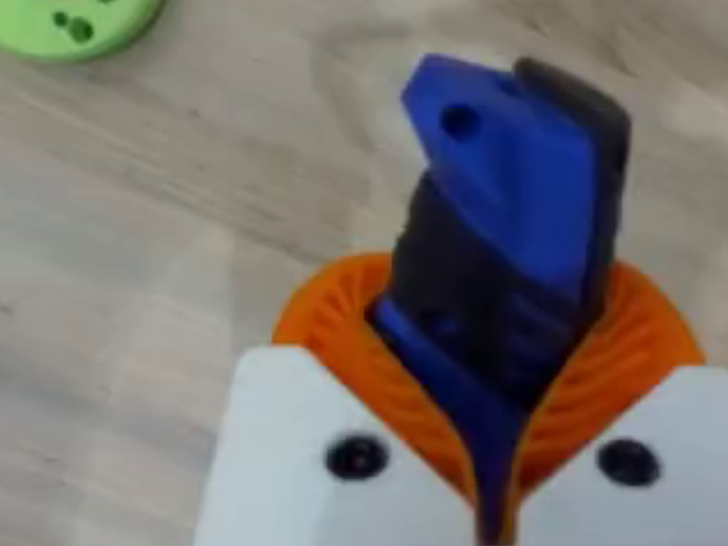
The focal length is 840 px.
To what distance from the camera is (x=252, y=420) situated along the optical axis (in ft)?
0.49

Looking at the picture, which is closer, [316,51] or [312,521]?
[312,521]

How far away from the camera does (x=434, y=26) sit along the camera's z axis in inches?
14.00

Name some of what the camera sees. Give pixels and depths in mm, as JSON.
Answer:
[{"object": "screwdriver", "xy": [503, 259], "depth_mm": 165}]

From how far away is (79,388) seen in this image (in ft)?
1.35

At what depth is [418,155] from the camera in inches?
14.62

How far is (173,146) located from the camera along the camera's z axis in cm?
37.8

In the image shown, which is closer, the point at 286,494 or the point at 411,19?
the point at 286,494

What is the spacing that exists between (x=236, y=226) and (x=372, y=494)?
26.3 centimetres

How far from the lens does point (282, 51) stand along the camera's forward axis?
1.192 feet

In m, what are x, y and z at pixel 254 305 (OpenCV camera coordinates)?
(-0.049, 0.014, 0.395)

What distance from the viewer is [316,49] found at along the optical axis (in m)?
0.36

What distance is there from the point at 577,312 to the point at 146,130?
261 mm

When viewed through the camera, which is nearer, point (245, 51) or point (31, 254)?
point (245, 51)

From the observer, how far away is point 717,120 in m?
0.36

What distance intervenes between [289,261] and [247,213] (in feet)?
0.09

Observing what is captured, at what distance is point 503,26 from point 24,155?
215mm

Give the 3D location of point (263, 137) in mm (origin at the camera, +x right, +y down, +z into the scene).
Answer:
(-43, -60, 374)
